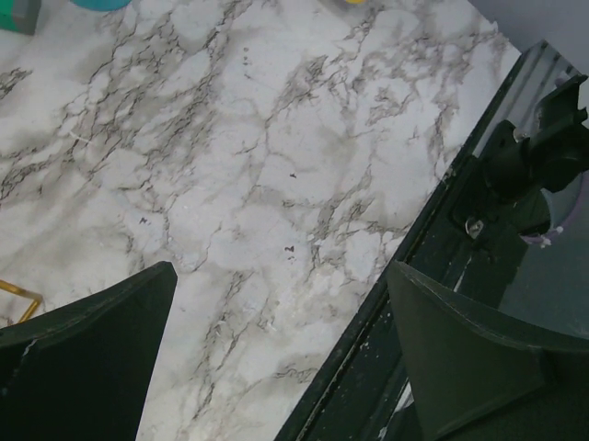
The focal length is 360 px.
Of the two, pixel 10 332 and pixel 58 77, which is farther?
pixel 58 77

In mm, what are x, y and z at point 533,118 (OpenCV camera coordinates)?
(360, -163, 544)

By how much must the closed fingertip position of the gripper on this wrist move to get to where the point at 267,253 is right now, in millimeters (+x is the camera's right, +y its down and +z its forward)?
(-22, 8, 200)

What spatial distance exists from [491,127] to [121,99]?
47.5 cm

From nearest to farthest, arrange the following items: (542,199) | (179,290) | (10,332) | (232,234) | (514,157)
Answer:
(10,332)
(179,290)
(232,234)
(514,157)
(542,199)

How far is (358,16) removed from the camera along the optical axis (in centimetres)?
47.8

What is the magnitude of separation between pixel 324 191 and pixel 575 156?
245mm

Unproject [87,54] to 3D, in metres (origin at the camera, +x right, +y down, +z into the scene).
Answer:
(-0.202, -0.164, 0.343)

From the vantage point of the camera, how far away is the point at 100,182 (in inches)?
12.44

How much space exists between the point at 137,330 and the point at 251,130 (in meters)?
0.30

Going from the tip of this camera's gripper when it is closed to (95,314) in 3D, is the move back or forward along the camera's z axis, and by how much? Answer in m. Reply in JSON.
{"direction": "back", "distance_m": 0.059}

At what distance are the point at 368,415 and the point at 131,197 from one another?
29.9cm

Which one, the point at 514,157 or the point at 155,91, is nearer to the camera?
the point at 155,91

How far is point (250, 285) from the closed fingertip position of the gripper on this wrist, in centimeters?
19.4

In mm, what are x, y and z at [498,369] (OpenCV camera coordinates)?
(39, 28, 70)

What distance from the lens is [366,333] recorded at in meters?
0.36

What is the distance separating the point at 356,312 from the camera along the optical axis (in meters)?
0.36

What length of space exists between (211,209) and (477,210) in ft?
1.05

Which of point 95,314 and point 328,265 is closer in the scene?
point 95,314

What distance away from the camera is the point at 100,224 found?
1.007ft

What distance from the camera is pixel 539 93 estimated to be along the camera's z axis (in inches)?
22.33

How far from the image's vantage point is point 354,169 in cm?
41.0

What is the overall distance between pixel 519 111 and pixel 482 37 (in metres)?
0.13

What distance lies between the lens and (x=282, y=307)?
34.0cm

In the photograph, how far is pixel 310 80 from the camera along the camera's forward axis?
0.42m

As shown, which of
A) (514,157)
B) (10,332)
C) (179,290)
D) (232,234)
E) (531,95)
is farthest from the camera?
(531,95)

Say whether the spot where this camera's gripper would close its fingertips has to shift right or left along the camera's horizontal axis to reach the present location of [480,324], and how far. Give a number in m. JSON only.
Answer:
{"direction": "right", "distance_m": 0.049}
